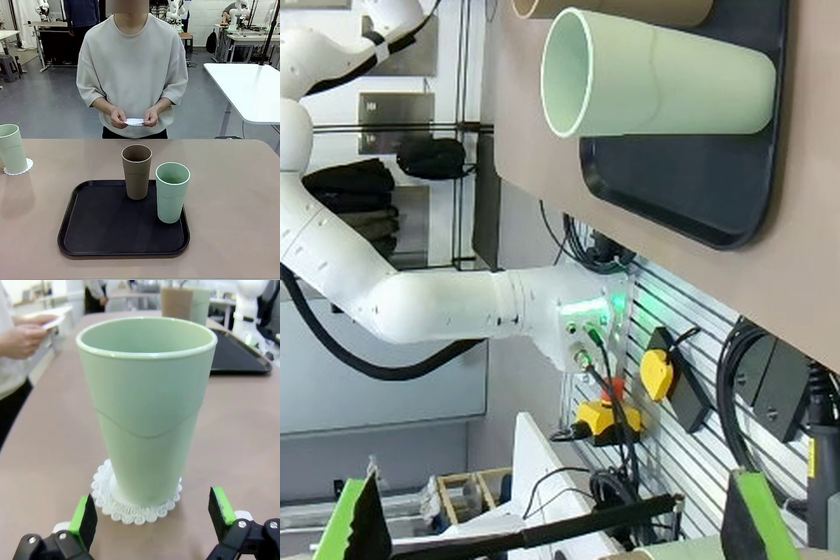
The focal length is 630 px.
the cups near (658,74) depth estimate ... 388 millimeters
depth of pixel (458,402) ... 4562 millimeters
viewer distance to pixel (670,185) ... 588 millimeters
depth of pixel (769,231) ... 461 millimeters
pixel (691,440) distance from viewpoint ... 829 millimeters
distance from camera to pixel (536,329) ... 1001 millimeters
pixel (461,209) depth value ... 4644 millimeters
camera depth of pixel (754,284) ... 481 millimeters
